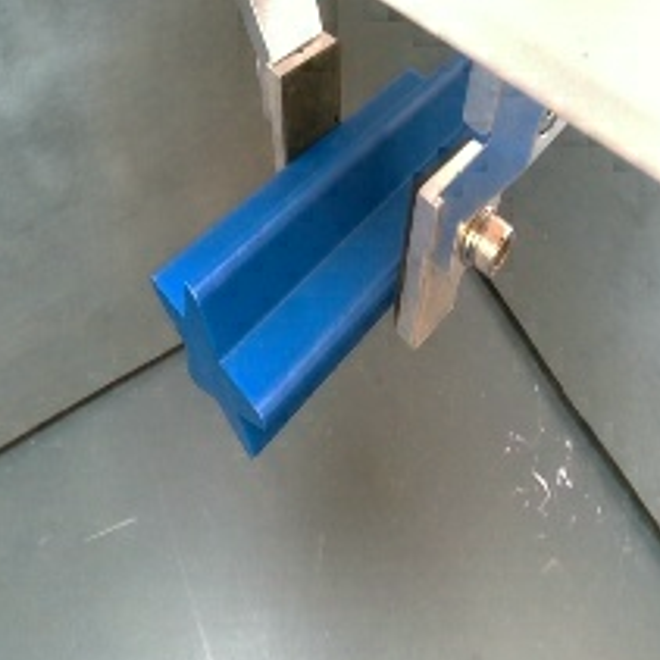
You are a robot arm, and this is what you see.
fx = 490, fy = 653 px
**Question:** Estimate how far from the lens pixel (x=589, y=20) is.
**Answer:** 6.4 cm

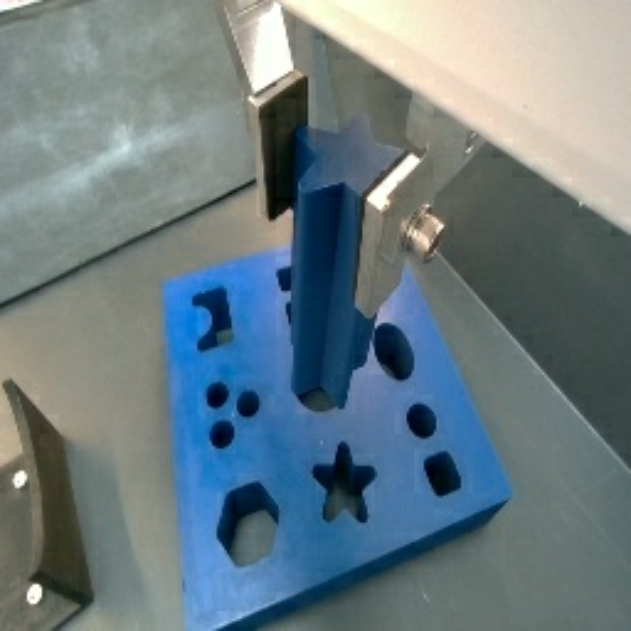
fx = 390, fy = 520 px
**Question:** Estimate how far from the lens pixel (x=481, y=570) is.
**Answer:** 29.1 cm

